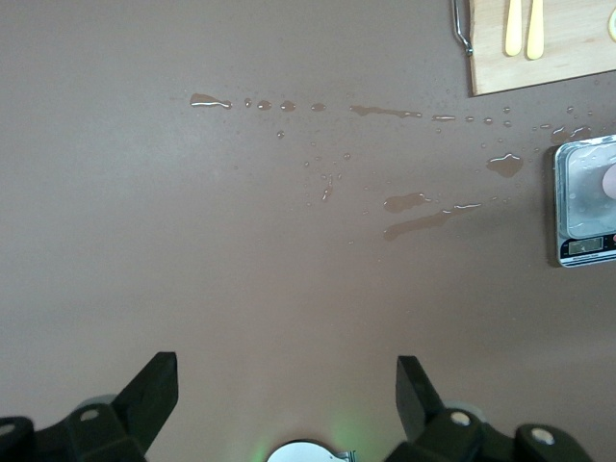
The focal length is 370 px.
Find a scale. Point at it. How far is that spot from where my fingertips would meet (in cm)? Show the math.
Where the fingertips would meet: at (287, 376), depth ≈ 16.4 cm
Scale: at (584, 164), depth ≈ 55.4 cm
Forward = object depth - fingertip depth = 55.4 - 16.4 = 39.0 cm
Right of the fingertips ≈ 42.1 cm
Down from the fingertips ≈ -16.9 cm
Total distance = √(forward² + right² + down²) = √(39.0² + 42.1² + (-16.9)²) = 59.8 cm
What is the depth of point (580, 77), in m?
0.561
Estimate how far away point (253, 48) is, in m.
0.554
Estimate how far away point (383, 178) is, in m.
0.599
